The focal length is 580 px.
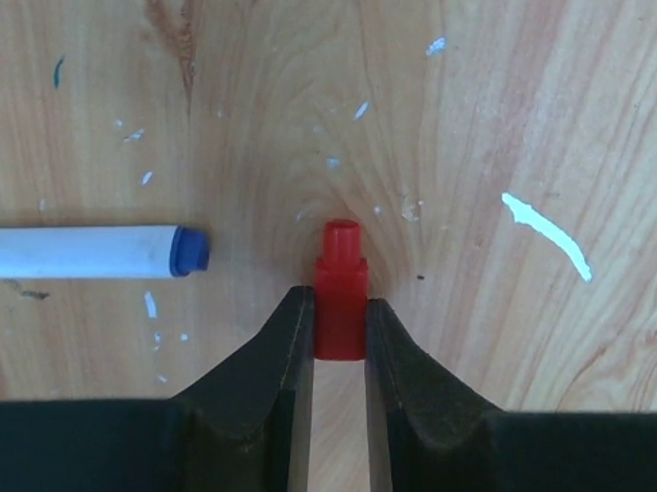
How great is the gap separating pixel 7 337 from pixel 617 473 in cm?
17.6

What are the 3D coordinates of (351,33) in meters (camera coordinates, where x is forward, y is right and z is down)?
(0.122, 0.005, -0.045)

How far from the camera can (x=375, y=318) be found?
120 millimetres

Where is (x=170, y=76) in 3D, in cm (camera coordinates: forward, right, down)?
(12.9, -3.5, -3.8)

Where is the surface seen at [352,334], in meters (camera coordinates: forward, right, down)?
(0.145, 0.006, 0.022)

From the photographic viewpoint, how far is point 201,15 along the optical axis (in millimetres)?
122

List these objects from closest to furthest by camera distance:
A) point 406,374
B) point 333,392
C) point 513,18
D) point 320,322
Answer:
point 406,374, point 513,18, point 320,322, point 333,392

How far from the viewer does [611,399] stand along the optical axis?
6.57 inches

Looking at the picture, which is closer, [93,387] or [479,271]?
[479,271]

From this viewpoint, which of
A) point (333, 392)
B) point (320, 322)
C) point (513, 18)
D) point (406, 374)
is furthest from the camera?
point (333, 392)

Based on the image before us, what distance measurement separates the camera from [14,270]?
0.15m

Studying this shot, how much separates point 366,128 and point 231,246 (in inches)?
1.82

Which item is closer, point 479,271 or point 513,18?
point 513,18

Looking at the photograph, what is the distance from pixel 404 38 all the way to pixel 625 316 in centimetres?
9.4

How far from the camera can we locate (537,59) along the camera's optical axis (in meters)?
0.12

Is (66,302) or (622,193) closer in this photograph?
(622,193)

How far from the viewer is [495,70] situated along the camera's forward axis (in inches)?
4.85

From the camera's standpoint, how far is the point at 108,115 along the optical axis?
134 millimetres

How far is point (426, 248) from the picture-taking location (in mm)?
146

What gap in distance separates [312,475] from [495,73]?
13.7 cm

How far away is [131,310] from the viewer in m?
0.16

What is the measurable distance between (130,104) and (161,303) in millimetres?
55

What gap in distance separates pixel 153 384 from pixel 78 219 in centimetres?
5.6
